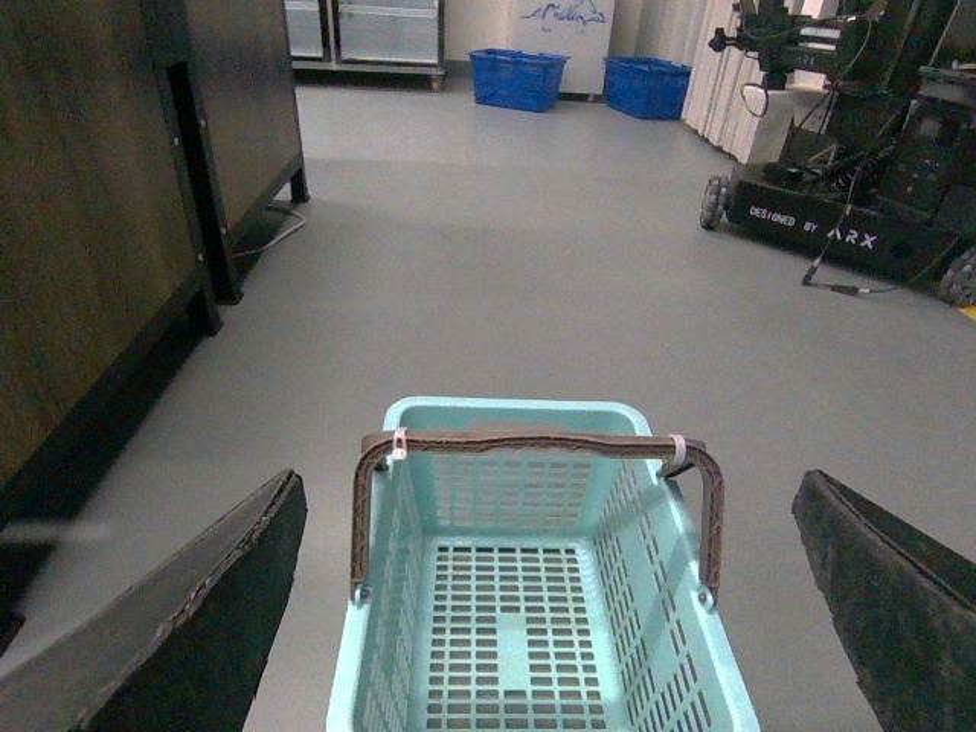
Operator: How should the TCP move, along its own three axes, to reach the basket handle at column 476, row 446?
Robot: left 1.7 cm; down 20.0 cm; forward 27.9 cm
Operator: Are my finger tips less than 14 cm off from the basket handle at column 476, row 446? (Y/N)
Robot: N
